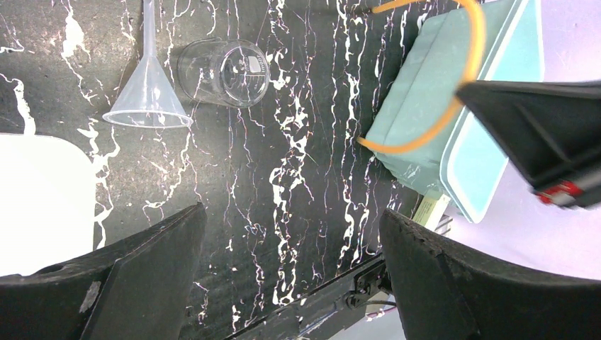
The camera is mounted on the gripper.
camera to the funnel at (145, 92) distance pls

223 mm or so.

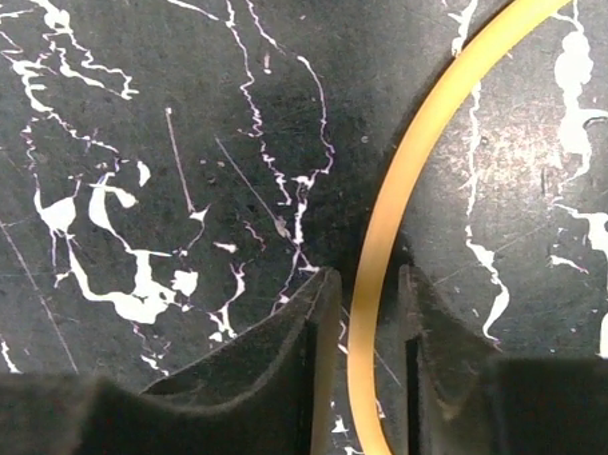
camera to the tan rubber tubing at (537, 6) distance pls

115 mm or so.

